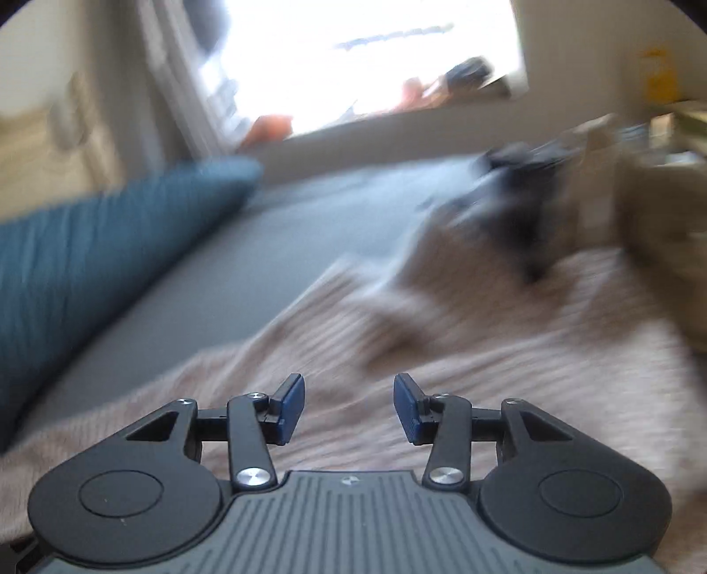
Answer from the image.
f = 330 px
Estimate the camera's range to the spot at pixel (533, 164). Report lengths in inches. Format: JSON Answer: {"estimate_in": 11.4}
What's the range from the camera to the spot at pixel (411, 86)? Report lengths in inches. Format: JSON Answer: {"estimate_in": 59.4}
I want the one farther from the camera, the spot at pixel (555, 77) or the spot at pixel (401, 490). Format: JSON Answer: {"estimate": "spot at pixel (555, 77)"}
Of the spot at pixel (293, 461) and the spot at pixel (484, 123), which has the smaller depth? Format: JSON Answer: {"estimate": "spot at pixel (293, 461)"}
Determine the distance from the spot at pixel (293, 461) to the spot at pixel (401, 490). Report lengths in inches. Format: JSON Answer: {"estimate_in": 5.6}
